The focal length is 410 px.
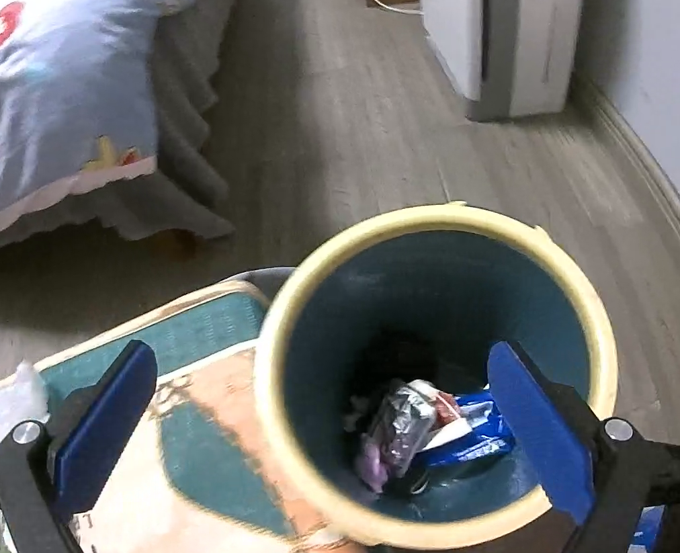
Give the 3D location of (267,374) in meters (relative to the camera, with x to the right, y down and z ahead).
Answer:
(-0.050, 0.070, 0.282)

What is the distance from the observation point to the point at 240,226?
713mm

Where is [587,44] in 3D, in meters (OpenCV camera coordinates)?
(0.516, -0.454, 0.632)

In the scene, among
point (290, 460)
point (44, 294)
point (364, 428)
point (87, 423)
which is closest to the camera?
point (87, 423)

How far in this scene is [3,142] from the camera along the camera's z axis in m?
0.374

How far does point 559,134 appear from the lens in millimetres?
713

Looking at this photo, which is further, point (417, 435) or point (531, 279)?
point (417, 435)

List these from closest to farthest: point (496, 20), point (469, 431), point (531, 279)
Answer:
point (531, 279)
point (469, 431)
point (496, 20)

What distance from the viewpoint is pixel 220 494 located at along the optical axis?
27.0 centimetres

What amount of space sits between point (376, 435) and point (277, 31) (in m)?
1.177

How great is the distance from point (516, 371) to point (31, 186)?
0.549m

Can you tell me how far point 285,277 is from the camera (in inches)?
17.20

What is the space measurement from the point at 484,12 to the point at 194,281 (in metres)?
0.675

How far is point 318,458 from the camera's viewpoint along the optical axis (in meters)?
0.290

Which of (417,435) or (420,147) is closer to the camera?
(417,435)

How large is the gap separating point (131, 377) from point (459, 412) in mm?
371

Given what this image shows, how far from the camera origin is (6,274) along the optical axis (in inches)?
29.67

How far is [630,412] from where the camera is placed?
44.2cm

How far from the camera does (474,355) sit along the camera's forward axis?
1.543ft

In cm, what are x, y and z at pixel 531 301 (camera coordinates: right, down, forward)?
(16.9, 2.5, 33.8)

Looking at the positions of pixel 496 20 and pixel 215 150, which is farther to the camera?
pixel 215 150

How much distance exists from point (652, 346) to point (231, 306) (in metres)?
0.576

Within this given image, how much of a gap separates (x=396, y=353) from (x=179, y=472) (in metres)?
0.267
